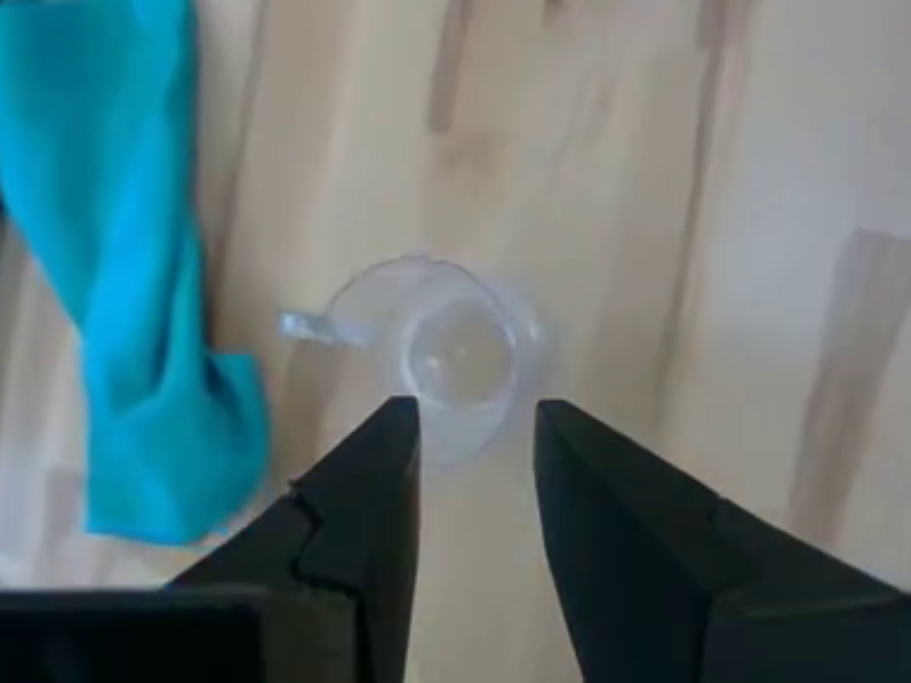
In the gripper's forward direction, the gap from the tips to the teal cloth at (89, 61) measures 312mm.
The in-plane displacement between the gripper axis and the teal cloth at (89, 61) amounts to 172mm to the left and 34mm up.
